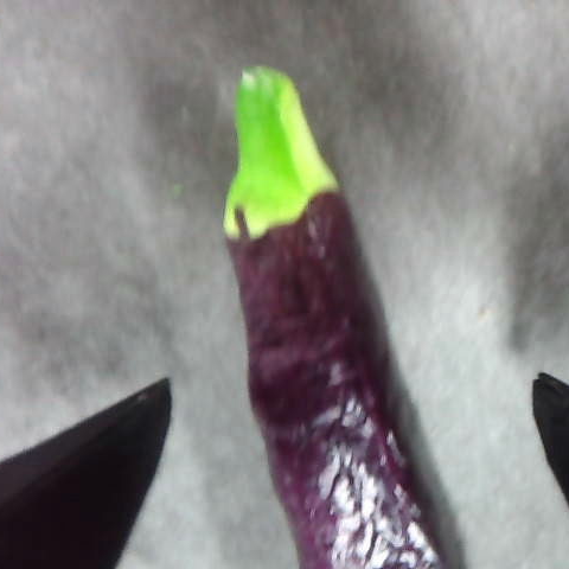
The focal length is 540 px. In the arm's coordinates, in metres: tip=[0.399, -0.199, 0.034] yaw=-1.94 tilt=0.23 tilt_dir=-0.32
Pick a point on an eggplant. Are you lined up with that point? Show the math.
Eggplant: at (327, 402)
Going straight down, the gripper lands at: (353, 393)
Gap right in the picture ≈ -0.006 m
Gap up in the picture ≈ 0.001 m
Picture right, in the arm's axes = (cos(yaw), sin(yaw)) = (cos(-1.94), sin(-1.94)) = (-0.361, -0.933)
Picture up, in the arm's axes = (-sin(yaw), cos(yaw)) = (0.933, -0.361)
Move = gap right · picture right + gap up · picture up = -0.006 · (-0.361, -0.933) + 0.001 · (0.933, -0.361) = (0.003, 0.005) m
New position = tip + move = (0.399, -0.199) + (0.003, 0.005) = (0.402, -0.194) m
Distance to move = √(0.003² + 0.005²) = 0.006 m
Lined up (within 0.02 m)? 0.006 < 0.02, so yes
